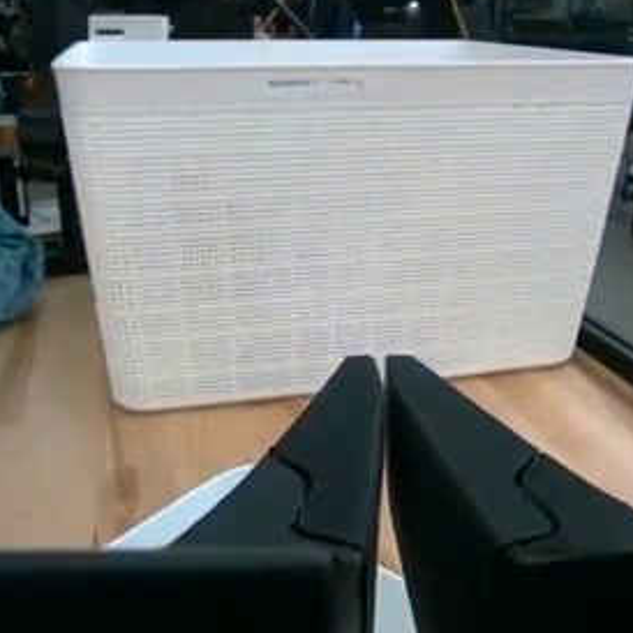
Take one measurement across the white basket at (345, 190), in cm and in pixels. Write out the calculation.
True size ≈ 33.4 cm
Opposite edges: (84, 225), (604, 218)
Size in pixels = √((604 − 84)² + (225 − 218)²) = 520 px
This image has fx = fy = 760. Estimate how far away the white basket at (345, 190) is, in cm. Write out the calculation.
Distance = focal length × true size / size in pixels = 760 × 33.4 / 520 = 48.8 cm
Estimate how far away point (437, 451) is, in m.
0.080
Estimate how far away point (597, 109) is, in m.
0.473
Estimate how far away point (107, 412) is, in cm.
48.8
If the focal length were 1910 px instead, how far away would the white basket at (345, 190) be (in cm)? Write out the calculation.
Distance = focal length × true size / size in pixels = 1910 × 33.4 / 520 = 122.7 cm
